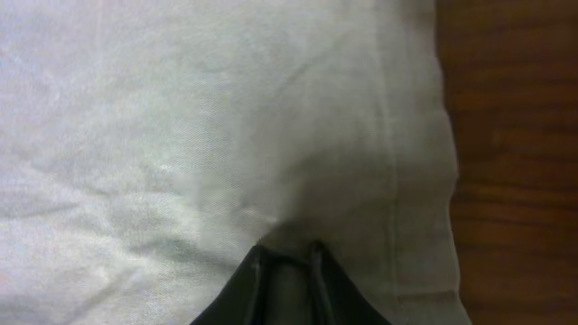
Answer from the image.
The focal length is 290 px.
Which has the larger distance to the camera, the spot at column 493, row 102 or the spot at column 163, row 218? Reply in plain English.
The spot at column 163, row 218 is the more distant one.
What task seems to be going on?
Handling a piece of cloth, perhaps folding it
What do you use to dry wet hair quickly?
A hair dryer
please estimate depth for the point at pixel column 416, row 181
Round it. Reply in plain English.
0.10 m or so.
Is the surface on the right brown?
Yes, dark brown
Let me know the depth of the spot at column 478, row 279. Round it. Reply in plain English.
I'd estimate 0.09 m.
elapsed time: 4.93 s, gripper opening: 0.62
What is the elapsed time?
4.93 s
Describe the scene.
A pale, lightly wrinkled cloth with a stitched hem fills most of the view, lying on a dark brown wood-like surface. Two dark gripper tips reach in from the bottom edge. The picture is somewhat blurry, and the cloth is in shadow near the gripper.
